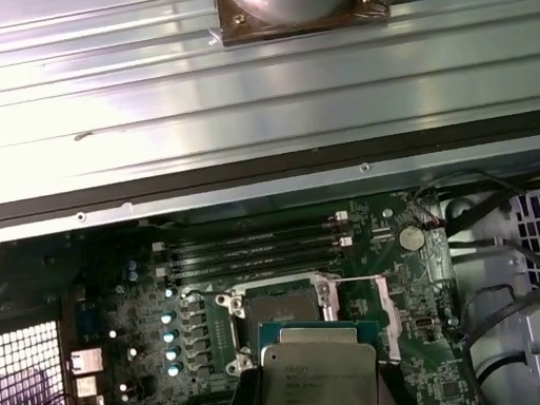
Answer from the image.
> Is the gap between the camera and pixel (x=208, y=36) smaller than 21 cm?
nope
> Distance, pixel (x=208, y=36) to pixel (x=30, y=247) in cm?
25.7 cm
> Who's farther from the camera here, pixel (x=391, y=402) or pixel (x=411, y=60)?
pixel (x=411, y=60)
> What's the camera depth reading for pixel (x=30, y=247) in cm?
24.6 cm
> How far off is pixel (x=391, y=402) from pixel (x=411, y=60) in cm?
33.4 cm
> Is pixel (x=202, y=3) more distant from the camera than 74 cm?
nope
